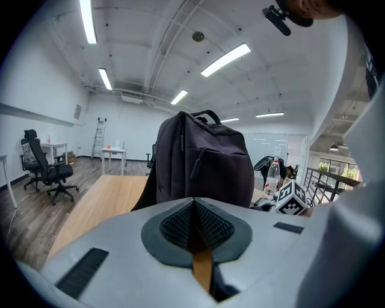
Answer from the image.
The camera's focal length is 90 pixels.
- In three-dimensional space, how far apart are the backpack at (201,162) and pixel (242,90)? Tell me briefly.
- Around 4.52 metres, point to point.
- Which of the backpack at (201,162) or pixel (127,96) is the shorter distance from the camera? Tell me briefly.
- It's the backpack at (201,162).
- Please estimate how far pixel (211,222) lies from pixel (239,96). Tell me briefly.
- Straight line: 4.88 metres.
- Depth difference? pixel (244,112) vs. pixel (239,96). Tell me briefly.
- About 1.37 metres.
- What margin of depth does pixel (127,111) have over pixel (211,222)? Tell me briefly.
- Around 3.46 metres deeper.
